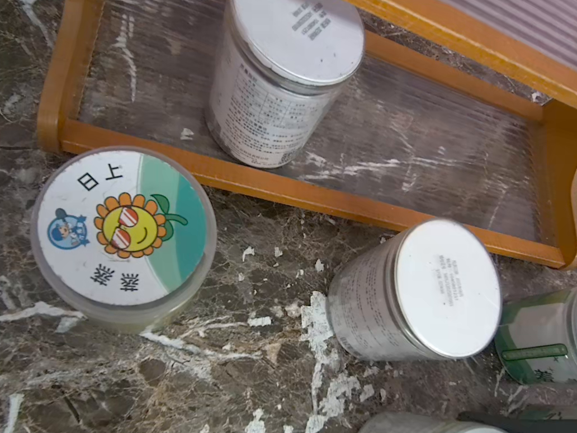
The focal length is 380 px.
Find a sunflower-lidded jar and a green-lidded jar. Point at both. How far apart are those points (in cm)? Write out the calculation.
Sunflower-lidded jar: pixel (123, 216), depth: about 18.4 cm
Green-lidded jar: pixel (571, 335), depth: about 30.5 cm
Offset in the image plane: about 31.3 cm
Depth offset = 30.5 - 18.4 = 12.1 cm
Straight-line distance = sqrt(offset in the image plane^2 + depth offset^2) = sqrt(31.3^2 + 12.1^2) = 33.6 cm
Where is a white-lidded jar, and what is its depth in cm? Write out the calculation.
Position in the image: (291, 46)
Edge pixels: (218, 46), (333, 100)
Span in the image = sqrt((333 - 218)^2 + (100 - 46)^2) = 127 px
True span: about 7.4 cm
Depth = focal length * true span / span in the image = 380 * 7.4 / 127 = 22.1 cm
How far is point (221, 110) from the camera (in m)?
0.260
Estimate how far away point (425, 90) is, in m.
0.400
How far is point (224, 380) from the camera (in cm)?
26.7
